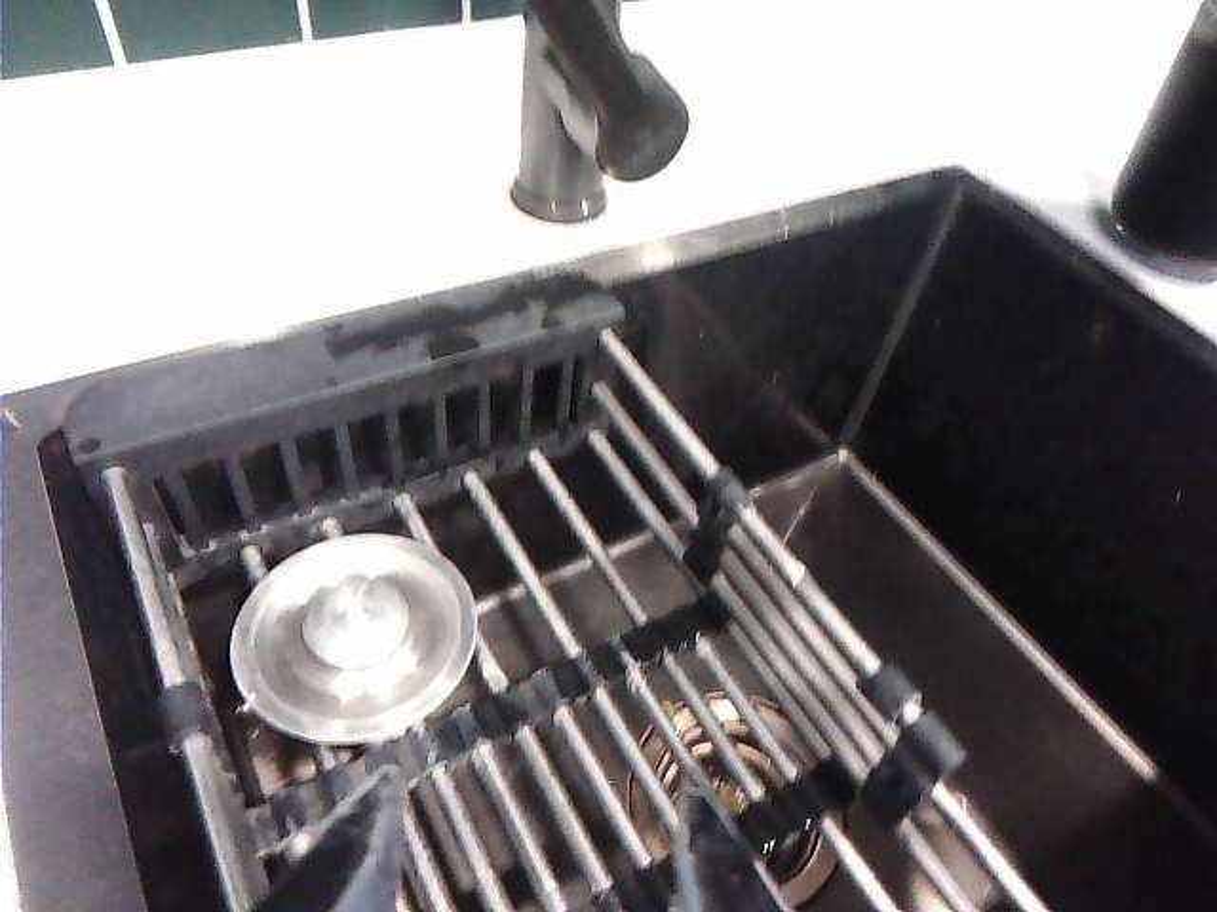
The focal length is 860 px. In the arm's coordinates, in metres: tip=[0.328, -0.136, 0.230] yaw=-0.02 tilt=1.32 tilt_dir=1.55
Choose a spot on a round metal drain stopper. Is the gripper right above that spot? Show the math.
Round metal drain stopper: at (352, 633)
Spot straight below the gripper: below the picture
Error right in the picture ≈ -0.082 m
Error up in the picture ≈ 0.138 m
Picture right, in the arm's axes = (cos(yaw), sin(yaw)) = (cos(-0.02), sin(-0.02)) = (1.000, -0.020)
Picture up, in the arm's axes = (-sin(yaw), cos(yaw)) = (0.020, 1.000)
Move = error right · picture right + error up · picture up = -0.082 · (1.000, -0.020) + 0.138 · (0.020, 1.000) = (-0.079, 0.140) m
New position = tip + move = (0.328, -0.136) + (-0.079, 0.140) = (0.249, 0.004) m
Length of the move = √((-0.079)² + 0.140²) = 0.161 m
Lined up (within 0.02 m)? 0.161 ≥ 0.02, so no
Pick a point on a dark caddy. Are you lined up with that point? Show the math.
Dark caddy: at (383, 407)
Spot straight below the gripper: below the picture
Error right in the picture ≈ -0.081 m
Error up in the picture ≈ 0.212 m
Picture right, in the arm's axes = (cos(yaw), sin(yaw)) = (cos(-0.02), sin(-0.02)) = (1.000, -0.020)
Picture up, in the arm's axes = (-sin(yaw), cos(yaw)) = (0.020, 1.000)
Move = error right · picture right + error up · picture up = -0.081 · (1.000, -0.020) + 0.212 · (0.020, 1.000) = (-0.077, 0.214) m
New position = tip + move = (0.328, -0.136) + (-0.077, 0.214) = (0.251, 0.078) m
Length of the move = √((-0.077)² + 0.214²) = 0.227 m
Lined up (within 0.02 m)? 0.227 ≥ 0.02, so no
